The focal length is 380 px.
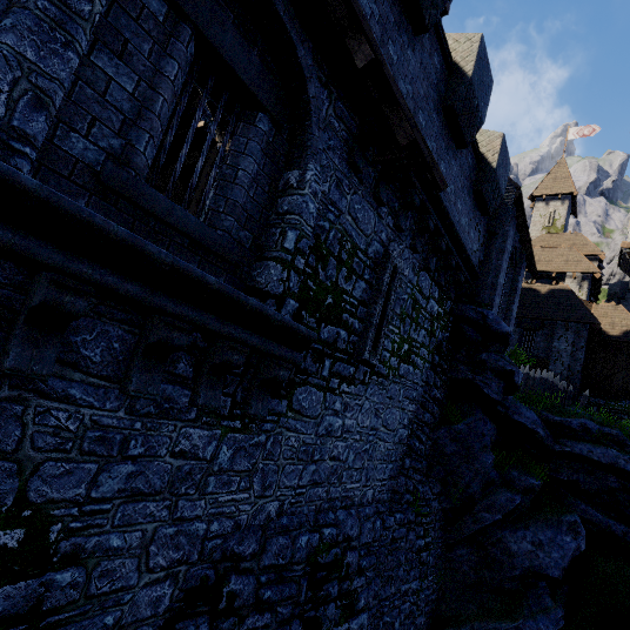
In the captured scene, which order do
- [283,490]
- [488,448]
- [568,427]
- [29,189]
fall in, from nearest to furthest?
[29,189] → [283,490] → [488,448] → [568,427]

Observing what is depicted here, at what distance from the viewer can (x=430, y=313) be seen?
33.9 ft

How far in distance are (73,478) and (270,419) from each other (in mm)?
2665

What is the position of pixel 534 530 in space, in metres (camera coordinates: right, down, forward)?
(7.10, 6.99, 11.58)

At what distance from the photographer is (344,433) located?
7375 mm

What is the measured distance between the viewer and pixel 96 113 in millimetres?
3858

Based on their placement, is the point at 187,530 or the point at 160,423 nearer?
the point at 160,423

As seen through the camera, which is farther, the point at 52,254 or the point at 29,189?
the point at 52,254

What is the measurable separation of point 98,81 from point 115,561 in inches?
193

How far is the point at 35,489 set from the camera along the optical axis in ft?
10.8

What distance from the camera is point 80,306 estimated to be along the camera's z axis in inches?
122

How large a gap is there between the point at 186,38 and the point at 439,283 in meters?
7.93

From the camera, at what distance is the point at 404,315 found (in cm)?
904

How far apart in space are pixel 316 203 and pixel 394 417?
5775 millimetres

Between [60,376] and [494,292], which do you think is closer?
[60,376]

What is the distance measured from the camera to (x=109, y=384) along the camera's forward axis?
12.3 feet

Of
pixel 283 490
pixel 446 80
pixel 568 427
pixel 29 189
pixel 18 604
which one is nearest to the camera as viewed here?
pixel 29 189

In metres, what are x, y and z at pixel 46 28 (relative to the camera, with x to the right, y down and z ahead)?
(-2.02, -2.14, 3.02)

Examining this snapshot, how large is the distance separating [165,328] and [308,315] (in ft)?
9.12

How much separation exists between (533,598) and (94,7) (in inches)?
628

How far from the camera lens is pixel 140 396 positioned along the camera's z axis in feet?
12.2

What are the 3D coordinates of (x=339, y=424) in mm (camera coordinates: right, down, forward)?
(477, 2157, 7174)

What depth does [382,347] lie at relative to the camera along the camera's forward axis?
8.29 metres
